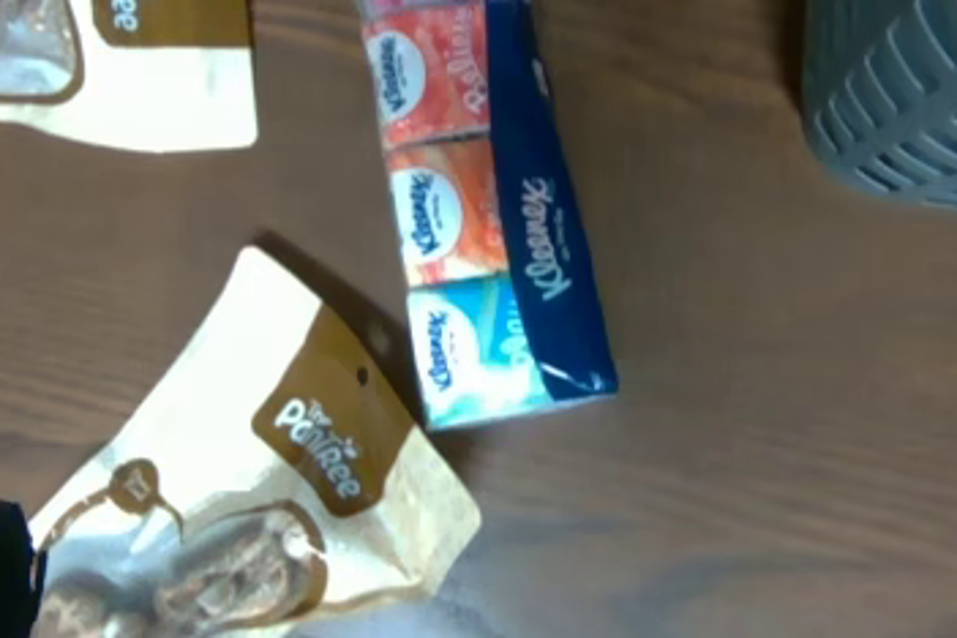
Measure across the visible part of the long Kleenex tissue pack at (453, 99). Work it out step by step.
Physical span: about 6.6 cm
Edge pixels: (380, 114), (546, 80)
Span in the image = sqrt((546 - 380)^2 + (114 - 80)^2) = 169 px
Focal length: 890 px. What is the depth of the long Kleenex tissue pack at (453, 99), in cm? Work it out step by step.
Depth = focal length * physical span / span in the image = 890 * 6.6 / 169 = 34.8 cm
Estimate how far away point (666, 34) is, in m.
0.404
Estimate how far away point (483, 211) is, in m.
0.330
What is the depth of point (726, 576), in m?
0.365
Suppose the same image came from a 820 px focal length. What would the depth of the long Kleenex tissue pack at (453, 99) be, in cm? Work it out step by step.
Depth = focal length * physical span / span in the image = 820 * 6.6 / 169 = 32.0 cm
